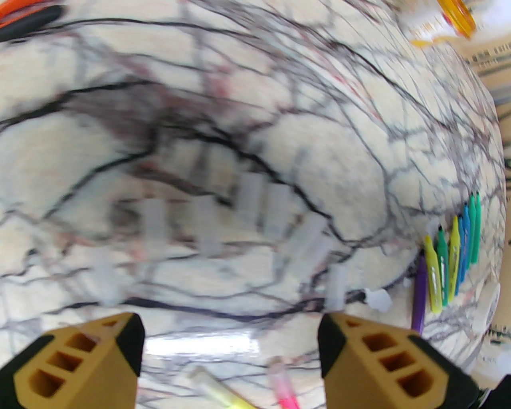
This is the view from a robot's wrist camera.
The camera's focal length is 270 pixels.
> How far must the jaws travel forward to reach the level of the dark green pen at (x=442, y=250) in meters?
0.10
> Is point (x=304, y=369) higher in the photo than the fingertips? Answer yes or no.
no
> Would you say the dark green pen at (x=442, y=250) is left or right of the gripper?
right
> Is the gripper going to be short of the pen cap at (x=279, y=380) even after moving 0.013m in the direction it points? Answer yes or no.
yes
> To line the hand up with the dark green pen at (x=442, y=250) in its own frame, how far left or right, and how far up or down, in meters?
right by 0.26; down by 0.08
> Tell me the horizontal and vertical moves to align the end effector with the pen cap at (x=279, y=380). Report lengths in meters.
right by 0.05; down by 0.13
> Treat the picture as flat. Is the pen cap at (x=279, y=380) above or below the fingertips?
below
